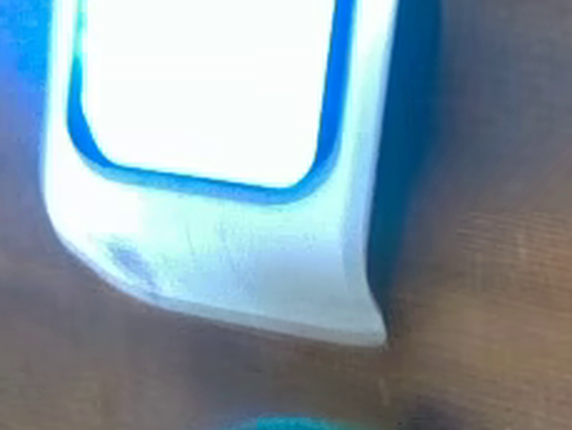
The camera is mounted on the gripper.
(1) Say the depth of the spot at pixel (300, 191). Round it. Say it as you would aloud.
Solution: Seven inches.
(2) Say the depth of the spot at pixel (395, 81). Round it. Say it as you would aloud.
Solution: Eight inches.
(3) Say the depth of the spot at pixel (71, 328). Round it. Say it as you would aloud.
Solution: Eleven inches.
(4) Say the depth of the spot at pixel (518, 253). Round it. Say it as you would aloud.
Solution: Nine inches.
